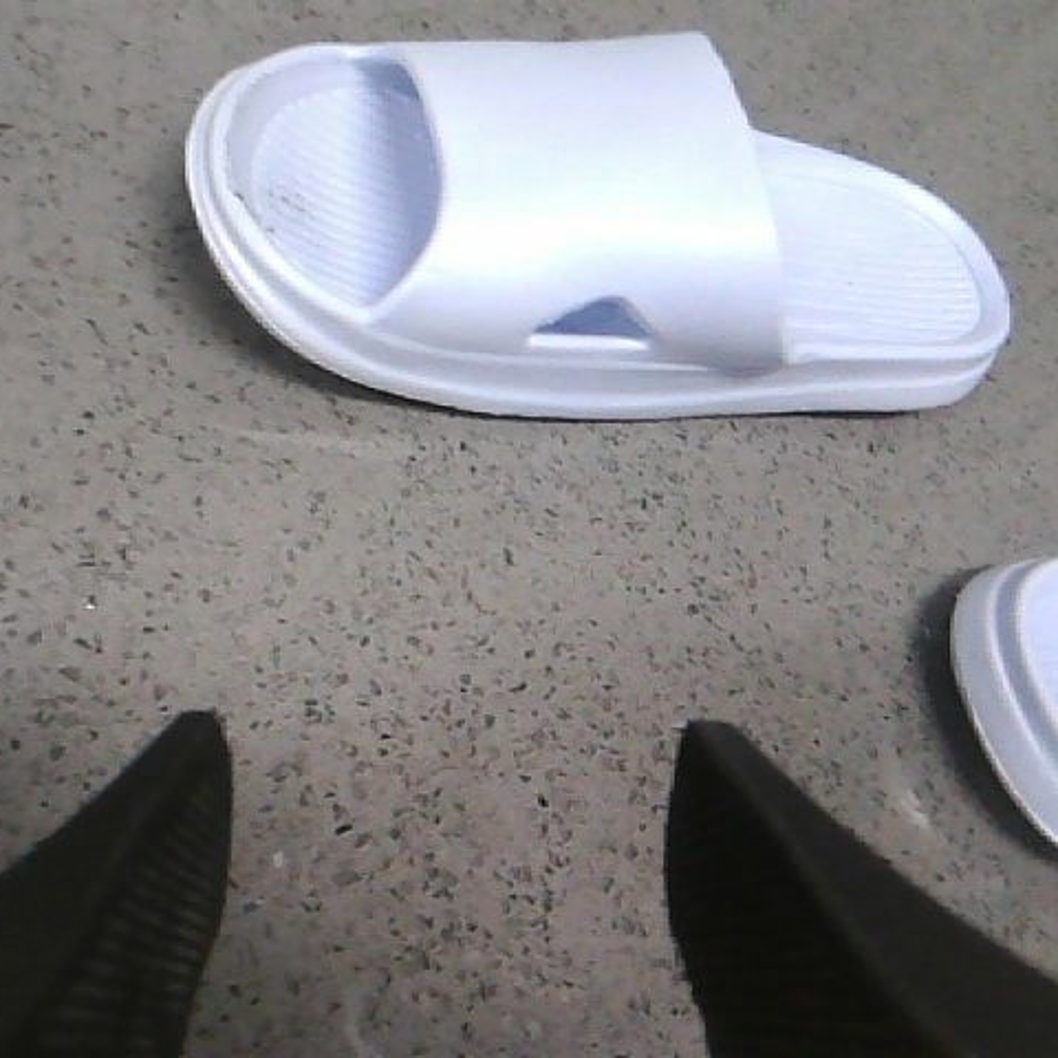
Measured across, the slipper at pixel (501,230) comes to 90 millimeters.
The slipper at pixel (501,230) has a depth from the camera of 224 millimeters.
